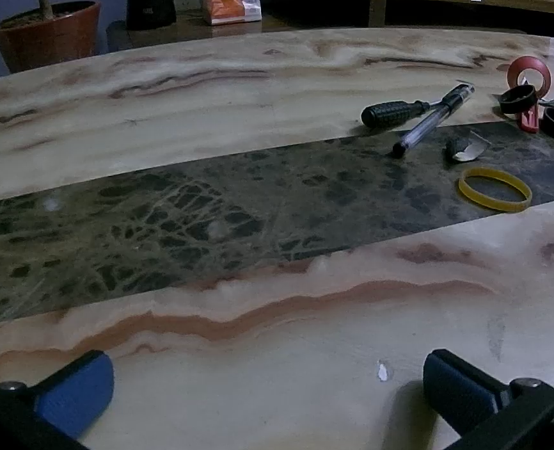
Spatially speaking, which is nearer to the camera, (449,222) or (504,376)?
(504,376)

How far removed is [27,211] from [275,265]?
0.14m

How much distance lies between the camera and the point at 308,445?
0.438 feet

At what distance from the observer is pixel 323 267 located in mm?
200

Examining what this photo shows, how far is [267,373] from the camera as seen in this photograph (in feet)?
0.51

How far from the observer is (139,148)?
0.29 meters

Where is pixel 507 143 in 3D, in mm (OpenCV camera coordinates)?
(162, -58, 303)

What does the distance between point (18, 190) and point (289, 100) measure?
203 mm

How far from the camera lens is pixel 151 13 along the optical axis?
1066 millimetres

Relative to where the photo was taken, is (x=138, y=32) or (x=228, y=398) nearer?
(x=228, y=398)

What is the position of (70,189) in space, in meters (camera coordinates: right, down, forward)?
(-0.118, -0.021, 0.252)

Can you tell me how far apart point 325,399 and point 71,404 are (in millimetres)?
80

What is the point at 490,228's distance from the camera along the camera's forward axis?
0.731 feet

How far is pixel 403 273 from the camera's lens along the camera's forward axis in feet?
0.65

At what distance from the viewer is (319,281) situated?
7.59 inches

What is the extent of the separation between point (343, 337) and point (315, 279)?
0.03 meters

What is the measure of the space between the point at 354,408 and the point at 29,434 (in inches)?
4.09

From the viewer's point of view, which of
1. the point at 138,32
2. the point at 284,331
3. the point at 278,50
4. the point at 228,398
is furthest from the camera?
the point at 138,32

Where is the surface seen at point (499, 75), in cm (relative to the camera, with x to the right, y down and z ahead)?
(22.8, -15.5, 43.3)

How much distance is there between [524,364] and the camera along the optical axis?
0.510 feet

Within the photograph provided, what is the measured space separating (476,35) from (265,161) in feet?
1.55

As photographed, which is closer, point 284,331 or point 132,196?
point 284,331

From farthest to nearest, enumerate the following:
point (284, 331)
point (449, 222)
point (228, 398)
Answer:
point (449, 222)
point (284, 331)
point (228, 398)
